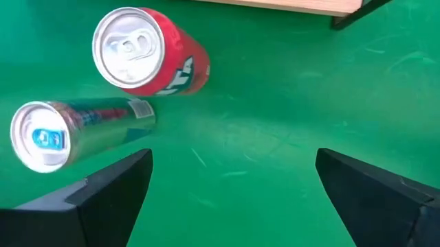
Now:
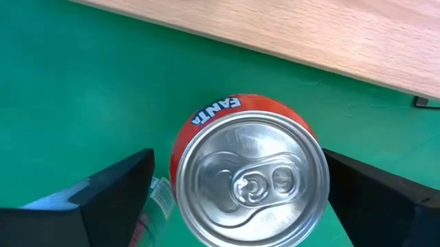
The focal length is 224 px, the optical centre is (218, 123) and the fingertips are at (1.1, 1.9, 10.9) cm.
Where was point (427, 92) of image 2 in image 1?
[310, 6]
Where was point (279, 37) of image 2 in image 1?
out of view
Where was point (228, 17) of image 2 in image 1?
out of view
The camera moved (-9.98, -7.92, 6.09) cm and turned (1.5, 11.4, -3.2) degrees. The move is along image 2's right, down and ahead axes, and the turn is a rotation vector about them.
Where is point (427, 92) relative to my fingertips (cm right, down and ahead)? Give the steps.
Same point in image 1: (310, 6)
Lens distortion: small
With the camera's turn undone = (310, 6) rotated by (-1.5, -11.4, 3.2) degrees = (266, 24)
Shift in x = 266 - 427 = -161 px
Pixels from centre = 266 - 218 = 48 px
Depth = (focal length * move right - pixels from centre * move ahead) / shift = (224 * (-9.98) - 48 * 6.09) / (-161) = (-2235.52 - 292.32) / (-161) = -2527.84 / (-161) = 15.7 cm
Right of the camera ~ 14.9 cm
Down from the camera ~ -2.2 cm
Offset = (right, down, depth) - fingertips = (14.9, -2.2, 15.7) - (1.1, 1.9, 10.9) = (13.8, -4.1, 4.8) cm
If I closed now, would that point be between the fingertips? no
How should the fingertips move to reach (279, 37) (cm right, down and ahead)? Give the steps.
Same point in image 1: out of view, so can't triangulate
Depth ~ 14.9 cm
Right of the camera = (x - centre x) * depth / focal length = (279 - 218) * 14.9 / 224 = 4.1 cm
Down from the camera = (y - centre y) * depth / focal length = (37 - 123) * 14.9 / 224 = -5.7 cm
Offset = (right, down, depth) - fingertips = (4.1, -5.7, 14.9) - (1.1, 1.9, 10.9) = (3.0, -7.6, 4.0) cm
If I closed now, would that point be between the fingertips? no
